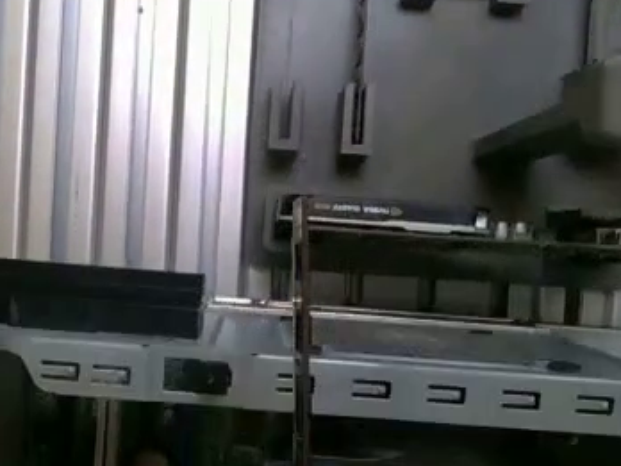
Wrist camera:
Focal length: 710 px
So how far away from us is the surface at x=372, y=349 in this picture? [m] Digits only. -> 0.237
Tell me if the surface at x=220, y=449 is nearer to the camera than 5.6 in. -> no
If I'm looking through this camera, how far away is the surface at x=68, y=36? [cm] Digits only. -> 36.7
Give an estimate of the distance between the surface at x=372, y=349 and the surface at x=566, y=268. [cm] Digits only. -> 18.7
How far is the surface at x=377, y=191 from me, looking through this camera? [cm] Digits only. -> 37.0
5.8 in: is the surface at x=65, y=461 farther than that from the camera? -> yes
